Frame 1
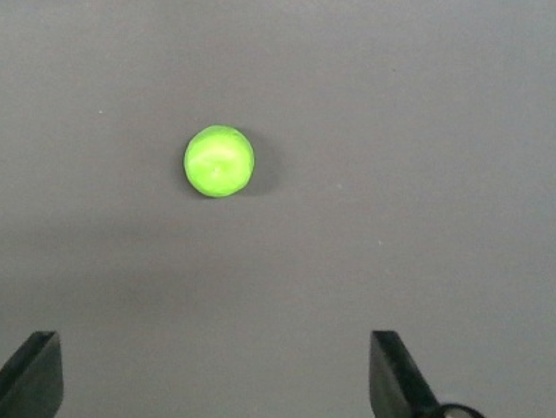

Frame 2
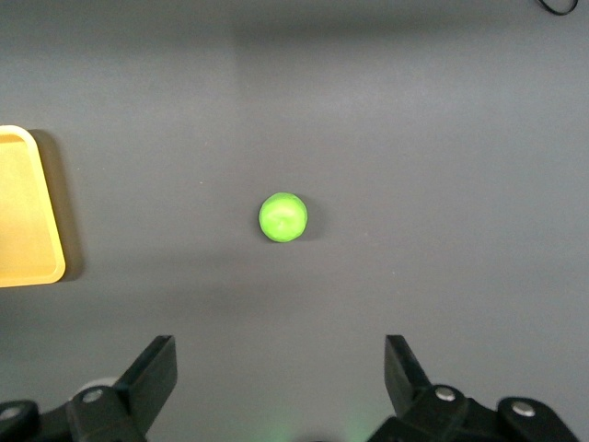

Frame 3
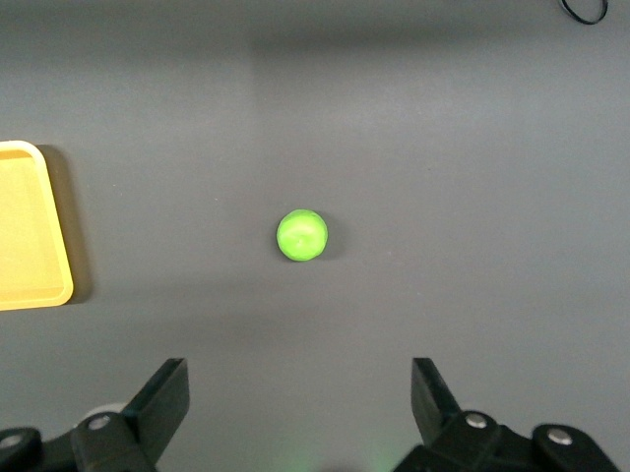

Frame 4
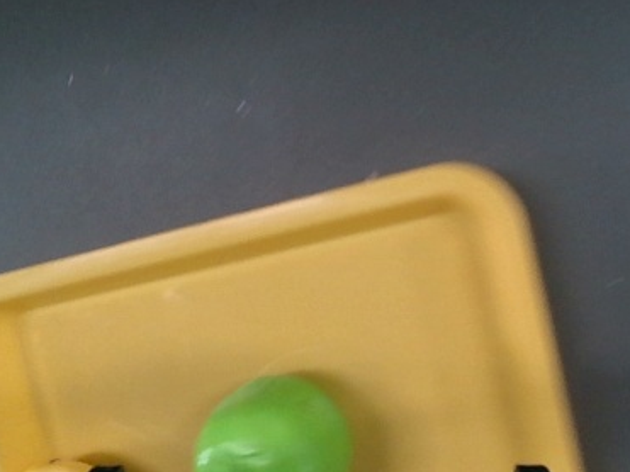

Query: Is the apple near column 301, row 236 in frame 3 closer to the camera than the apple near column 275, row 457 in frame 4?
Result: Nope
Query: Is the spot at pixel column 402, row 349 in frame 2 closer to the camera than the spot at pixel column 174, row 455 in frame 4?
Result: Yep
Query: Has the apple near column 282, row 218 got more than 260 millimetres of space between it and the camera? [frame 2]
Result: Yep
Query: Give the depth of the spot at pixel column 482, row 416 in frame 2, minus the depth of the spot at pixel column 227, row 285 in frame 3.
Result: -539 millimetres
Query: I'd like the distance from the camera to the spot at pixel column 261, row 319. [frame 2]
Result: Approximately 653 millimetres
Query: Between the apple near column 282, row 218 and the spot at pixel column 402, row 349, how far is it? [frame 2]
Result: Approximately 414 millimetres
